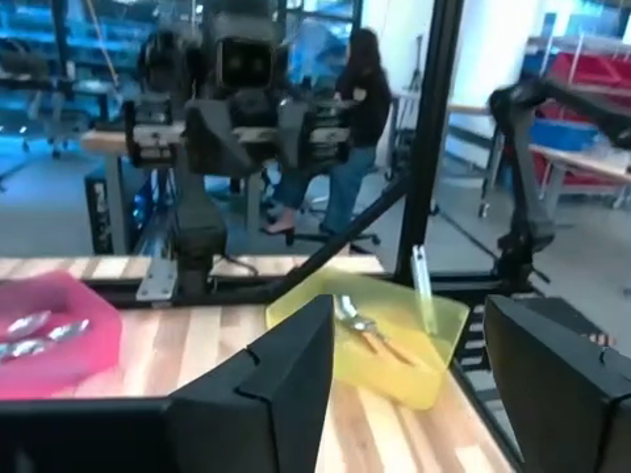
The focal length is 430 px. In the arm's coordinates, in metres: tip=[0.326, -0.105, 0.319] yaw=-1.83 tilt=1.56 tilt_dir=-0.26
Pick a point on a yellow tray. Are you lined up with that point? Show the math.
Yellow tray: at (368, 367)
Where the gripper would land if lowered straight down: below the image
Offset right in the image ≈ 0.023 m
Offset up in the image ≈ 0.349 m
Image right, in the arm's axes = (cos(yaw), sin(yaw)) = (cos(-1.83), sin(-1.83)) = (-0.256, -0.967)
Image up, in the arm's axes = (-sin(yaw), cos(yaw)) = (0.967, -0.256)
Move = offset right × image right + offset up × image up = 0.023 × (-0.256, -0.967) + 0.349 × (0.967, -0.256) = (0.332, -0.112) m
New position = tip + move = (0.326, -0.105) + (0.332, -0.112) = (0.658, -0.217) m
Length of the move = √(0.332² + (-0.112)²) = 0.350 m
Lined up (within 0.02 m)? 0.350 ≥ 0.02, so no
